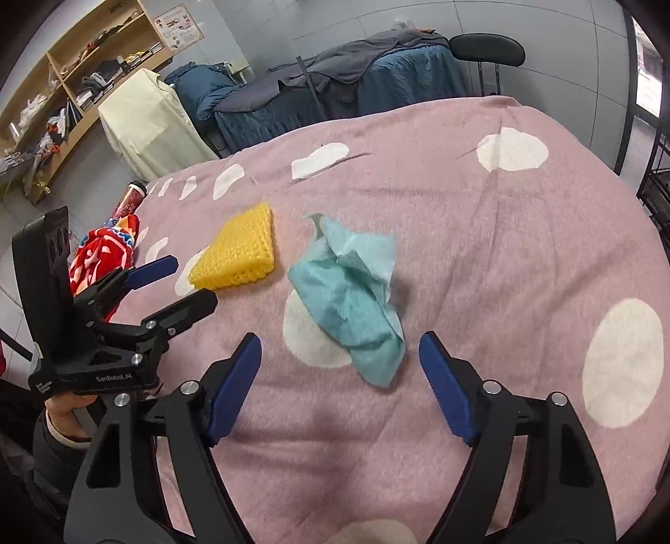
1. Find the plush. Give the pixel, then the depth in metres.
Not found
2. Give the pixel coordinates of a tissue.
<352, 293>
3. Where along the depth axis is pixel <541, 327>, counting from the camera?
Roughly 0.099 m
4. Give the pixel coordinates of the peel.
Not in the image
